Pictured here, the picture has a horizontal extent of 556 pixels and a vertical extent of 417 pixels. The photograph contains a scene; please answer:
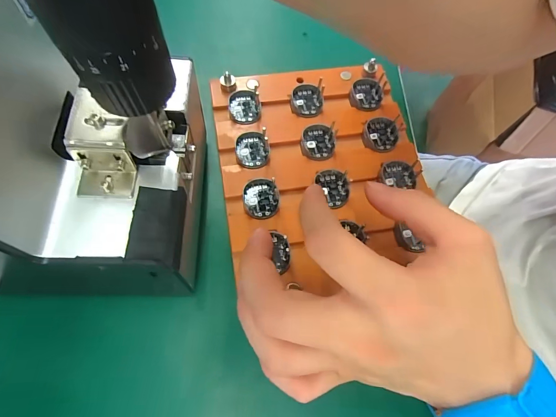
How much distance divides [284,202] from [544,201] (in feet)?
0.900

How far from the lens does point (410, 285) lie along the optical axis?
14.6cm

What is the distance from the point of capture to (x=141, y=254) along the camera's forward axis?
14.7 cm

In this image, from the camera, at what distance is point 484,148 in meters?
0.783

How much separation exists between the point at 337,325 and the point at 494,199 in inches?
12.69

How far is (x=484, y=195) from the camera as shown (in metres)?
0.389

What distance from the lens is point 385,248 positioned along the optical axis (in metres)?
0.227

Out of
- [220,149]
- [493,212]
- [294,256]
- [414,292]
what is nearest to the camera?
[414,292]

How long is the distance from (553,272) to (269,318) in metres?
0.273

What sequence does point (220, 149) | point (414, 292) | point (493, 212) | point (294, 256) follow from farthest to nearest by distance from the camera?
1. point (493, 212)
2. point (220, 149)
3. point (294, 256)
4. point (414, 292)

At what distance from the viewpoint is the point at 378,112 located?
10.67 inches

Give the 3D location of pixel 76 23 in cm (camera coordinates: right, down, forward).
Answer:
(-5.8, -5.3, 9.6)

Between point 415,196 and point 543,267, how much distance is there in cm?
19.5

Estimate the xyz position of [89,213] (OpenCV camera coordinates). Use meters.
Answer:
(-0.087, 0.002, 0.154)

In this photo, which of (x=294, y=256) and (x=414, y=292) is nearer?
(x=414, y=292)

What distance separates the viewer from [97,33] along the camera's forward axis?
0.327ft

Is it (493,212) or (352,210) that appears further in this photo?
(493,212)

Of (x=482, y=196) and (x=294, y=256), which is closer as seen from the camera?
(x=294, y=256)

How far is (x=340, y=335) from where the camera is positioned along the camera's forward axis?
149 millimetres

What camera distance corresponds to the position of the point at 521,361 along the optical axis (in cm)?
16.6

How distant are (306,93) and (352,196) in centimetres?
9.6

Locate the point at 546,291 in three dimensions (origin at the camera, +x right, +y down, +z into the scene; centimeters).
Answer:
(22.5, 6.9, 28.1)
